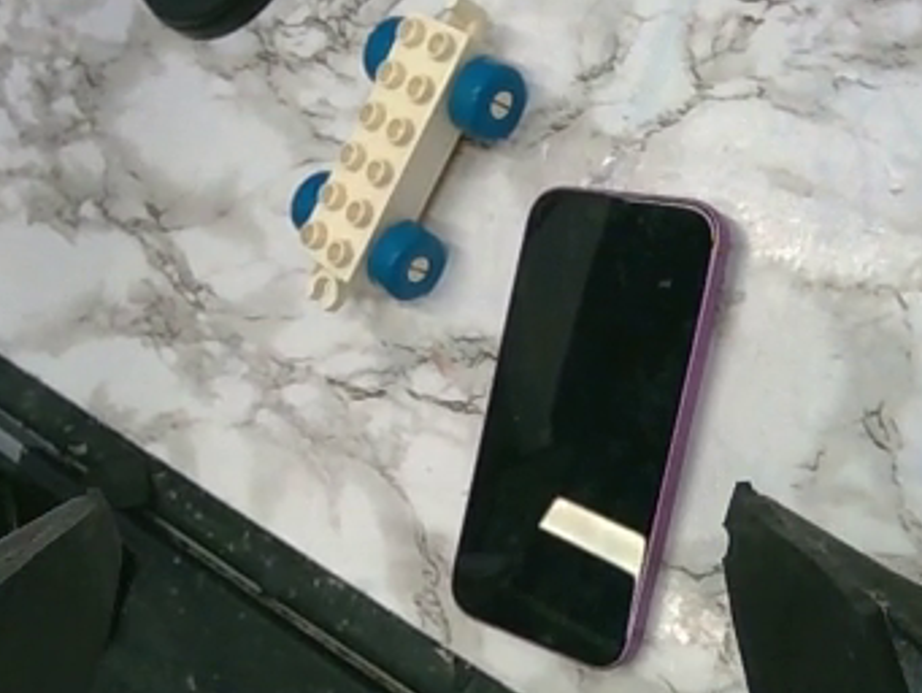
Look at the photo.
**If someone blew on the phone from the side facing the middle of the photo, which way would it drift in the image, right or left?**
right

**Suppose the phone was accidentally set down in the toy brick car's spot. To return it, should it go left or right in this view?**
right

